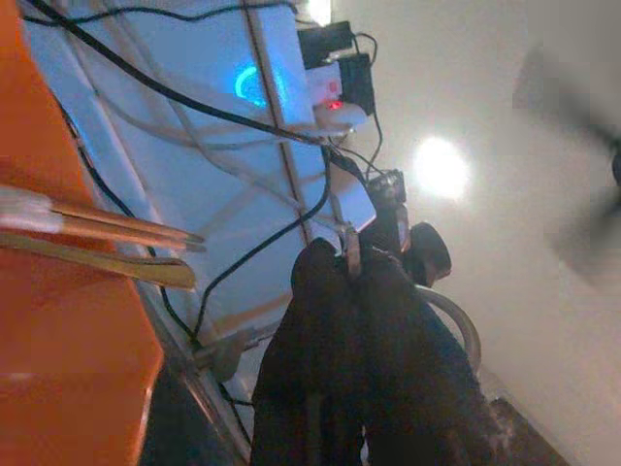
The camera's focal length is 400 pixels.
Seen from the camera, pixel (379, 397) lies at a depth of 0.063 m.
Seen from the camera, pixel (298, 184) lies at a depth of 0.464 m.
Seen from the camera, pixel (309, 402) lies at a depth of 0.061 m.
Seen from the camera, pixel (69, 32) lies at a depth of 0.317 m.
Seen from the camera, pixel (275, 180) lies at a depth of 0.457 m.
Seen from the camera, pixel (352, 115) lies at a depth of 0.440 m.
